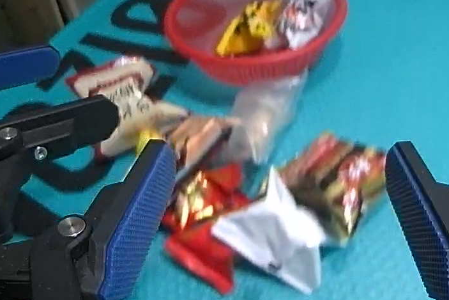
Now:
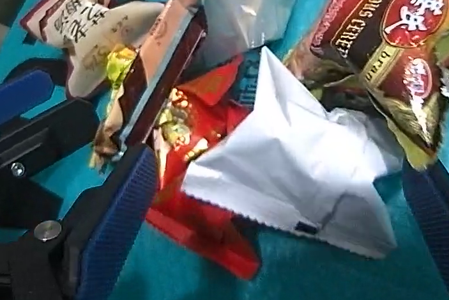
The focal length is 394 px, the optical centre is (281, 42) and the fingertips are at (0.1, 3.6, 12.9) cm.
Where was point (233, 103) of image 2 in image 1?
[238, 190]
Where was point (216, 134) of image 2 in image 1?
[221, 205]
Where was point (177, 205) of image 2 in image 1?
[193, 241]
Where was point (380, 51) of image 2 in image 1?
[335, 184]
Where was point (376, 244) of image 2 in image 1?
[310, 281]
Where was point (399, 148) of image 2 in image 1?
[334, 231]
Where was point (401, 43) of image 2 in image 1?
[346, 182]
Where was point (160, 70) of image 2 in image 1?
[195, 160]
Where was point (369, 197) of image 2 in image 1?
[313, 253]
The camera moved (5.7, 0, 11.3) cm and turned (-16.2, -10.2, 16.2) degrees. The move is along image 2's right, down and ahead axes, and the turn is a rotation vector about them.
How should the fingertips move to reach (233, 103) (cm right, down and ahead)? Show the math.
In image 1: (238, 190)
Lens distortion: small
With the camera's turn undone = (238, 190) rotated by (16.2, 10.2, -16.2) degrees = (334, 70)
Disparity in x = 334 - 233 = 101 px
Pixels from centre = 334 - 281 = 53 px
Depth = (focal length × move right - pixels from centre × move ahead) / disparity = (394 × 5.7 - 53 × 11.3) / 101 = (2245.8 - 598.9) / 101 = 1646.9 / 101 = 16.3 cm
Right of the camera = (x - centre x) × depth / focal length = (233 - 281) × 16.3 / 394 = -2.0 cm
Down from the camera = (y - centre y) × depth / focal length = (103 - 42) × 16.3 / 394 = 2.5 cm
From the fingertips = (right, down, depth) - fingertips = (-2.0, 2.5, 16.3) - (0.1, 3.6, 12.9) = (-2.1, -1.1, 3.4) cm
If I closed now, would that point be between the fingertips? no
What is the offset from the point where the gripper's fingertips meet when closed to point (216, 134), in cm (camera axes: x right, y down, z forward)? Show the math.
In image 1: (221, 205)
Lens distortion: large, but it mostly cancels out here
With the camera's turn undone = (221, 205) rotated by (16.2, 10.2, -16.2) degrees = (322, 86)
Disparity in x = 322 - 216 = 106 px
Pixels from centre = 322 - 281 = 41 px
Depth = (focal length × move right - pixels from centre × move ahead) / disparity = (394 × 5.7 - 41 × 11.3) / 106 = (2245.8 - 463.3) / 106 = 1782.5 / 106 = 16.8 cm
Right of the camera = (x - centre x) × depth / focal length = (216 - 281) × 16.8 / 394 = -2.8 cm
Down from the camera = (y - centre y) × depth / focal length = (134 - 42) × 16.8 / 394 = 3.9 cm
From the fingertips = (right, down, depth) - fingertips = (-2.8, 3.9, 16.8) - (0.1, 3.6, 12.9) = (-2.9, 0.3, 3.9) cm
If I closed now, would that point be between the fingertips? no
